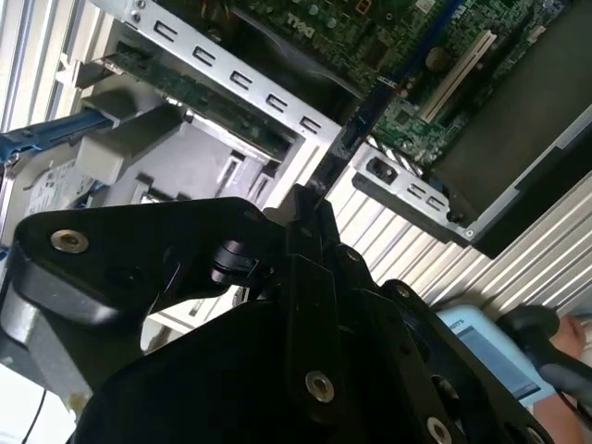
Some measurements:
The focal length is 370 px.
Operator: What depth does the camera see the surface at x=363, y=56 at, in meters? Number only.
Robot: 0.331
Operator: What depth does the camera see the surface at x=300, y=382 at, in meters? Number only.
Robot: 0.062
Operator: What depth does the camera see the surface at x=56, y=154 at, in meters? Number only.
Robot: 0.285
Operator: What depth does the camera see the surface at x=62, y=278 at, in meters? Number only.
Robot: 0.064
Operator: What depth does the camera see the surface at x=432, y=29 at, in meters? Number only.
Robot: 0.317
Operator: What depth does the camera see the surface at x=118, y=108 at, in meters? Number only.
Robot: 0.345
